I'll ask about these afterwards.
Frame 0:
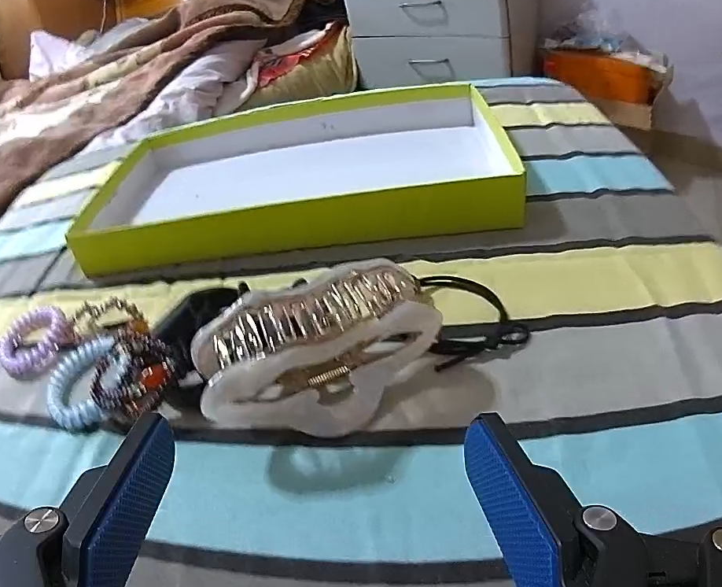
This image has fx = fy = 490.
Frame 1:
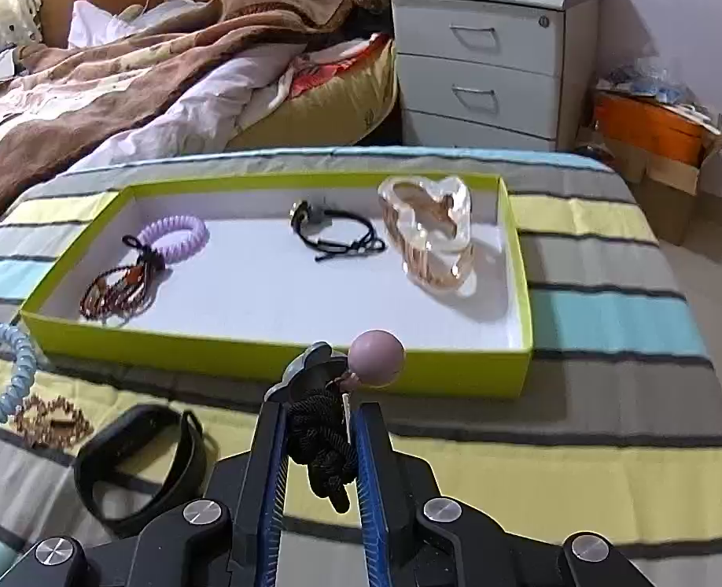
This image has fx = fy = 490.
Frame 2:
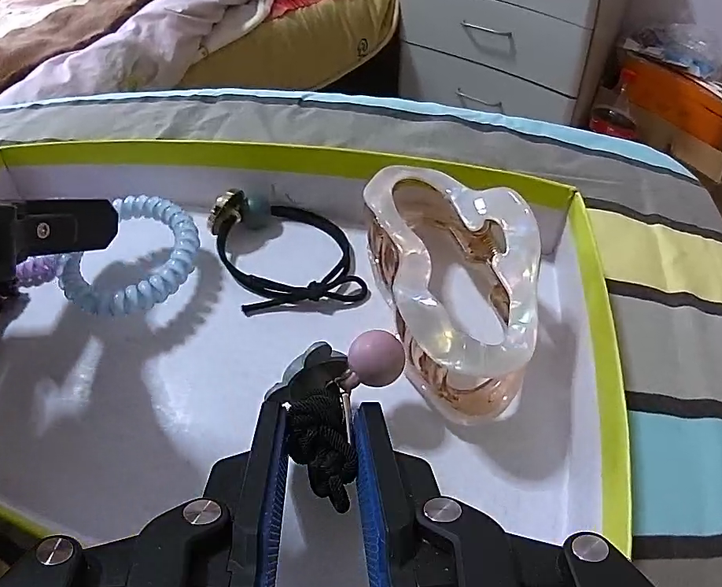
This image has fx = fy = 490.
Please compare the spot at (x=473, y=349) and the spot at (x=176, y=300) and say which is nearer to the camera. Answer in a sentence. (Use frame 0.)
Comparing the spot at (x=473, y=349) with the spot at (x=176, y=300), the nearer to the camera is the spot at (x=473, y=349).
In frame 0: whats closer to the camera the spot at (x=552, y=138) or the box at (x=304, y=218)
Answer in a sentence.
For the spot at (x=552, y=138) versus the box at (x=304, y=218), closer to the camera is the box at (x=304, y=218).
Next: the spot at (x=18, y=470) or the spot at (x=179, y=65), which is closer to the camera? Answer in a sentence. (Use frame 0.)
Of the spot at (x=18, y=470) and the spot at (x=179, y=65), the shallower in depth is the spot at (x=18, y=470).
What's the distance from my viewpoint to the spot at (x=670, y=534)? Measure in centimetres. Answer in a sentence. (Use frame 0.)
The depth of the spot at (x=670, y=534) is 12.2 cm.
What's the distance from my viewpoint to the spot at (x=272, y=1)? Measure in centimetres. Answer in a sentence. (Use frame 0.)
Relative to the camera, the spot at (x=272, y=1) sits at a depth of 109.0 cm.
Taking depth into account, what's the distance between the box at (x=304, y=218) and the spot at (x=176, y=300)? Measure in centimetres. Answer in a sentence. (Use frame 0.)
Measured in 3D, the distance from the box at (x=304, y=218) to the spot at (x=176, y=300) is 8.3 cm.
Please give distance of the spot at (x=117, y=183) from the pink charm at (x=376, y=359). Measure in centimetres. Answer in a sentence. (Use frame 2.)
A straight line from the spot at (x=117, y=183) to the pink charm at (x=376, y=359) would be 15.3 cm long.
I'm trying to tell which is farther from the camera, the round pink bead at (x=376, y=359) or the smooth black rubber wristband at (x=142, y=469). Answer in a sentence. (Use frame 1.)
Out of the round pink bead at (x=376, y=359) and the smooth black rubber wristband at (x=142, y=469), the one further from the camera is the smooth black rubber wristband.
